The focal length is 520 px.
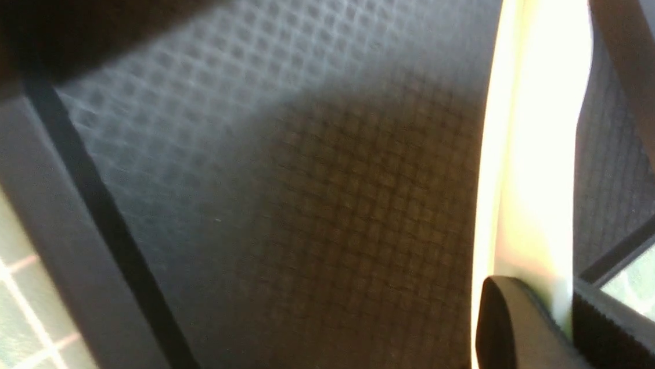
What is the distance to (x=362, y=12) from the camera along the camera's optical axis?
29.7 cm

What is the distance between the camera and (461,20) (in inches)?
12.93

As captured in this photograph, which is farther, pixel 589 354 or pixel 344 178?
pixel 344 178

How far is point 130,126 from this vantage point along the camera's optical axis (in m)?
0.25

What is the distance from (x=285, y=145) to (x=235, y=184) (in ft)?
0.11

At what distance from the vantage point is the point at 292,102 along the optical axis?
0.28 m

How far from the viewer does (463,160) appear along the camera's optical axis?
0.32 m

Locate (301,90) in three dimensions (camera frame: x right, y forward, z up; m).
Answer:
(-0.014, 0.282, 0.050)

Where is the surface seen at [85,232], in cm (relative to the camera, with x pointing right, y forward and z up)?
(-10.0, 21.8, -2.0)

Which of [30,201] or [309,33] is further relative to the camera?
[309,33]

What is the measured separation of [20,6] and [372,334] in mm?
234

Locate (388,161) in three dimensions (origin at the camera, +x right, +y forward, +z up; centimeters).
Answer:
(3.5, 30.3, 1.3)

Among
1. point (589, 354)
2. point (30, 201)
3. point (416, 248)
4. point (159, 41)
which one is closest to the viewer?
point (589, 354)

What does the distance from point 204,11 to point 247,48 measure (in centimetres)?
2.7

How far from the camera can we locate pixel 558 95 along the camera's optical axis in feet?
0.34

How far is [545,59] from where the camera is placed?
0.335 feet

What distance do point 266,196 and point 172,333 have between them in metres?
0.08

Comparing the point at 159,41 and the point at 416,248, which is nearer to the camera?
the point at 159,41

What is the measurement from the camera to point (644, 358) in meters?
0.08

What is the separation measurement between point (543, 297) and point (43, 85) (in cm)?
22.0

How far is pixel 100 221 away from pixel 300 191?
10.0 cm

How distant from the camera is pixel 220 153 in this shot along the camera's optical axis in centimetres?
26.4

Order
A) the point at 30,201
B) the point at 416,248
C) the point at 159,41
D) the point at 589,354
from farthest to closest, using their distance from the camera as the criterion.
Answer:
the point at 416,248 → the point at 159,41 → the point at 30,201 → the point at 589,354
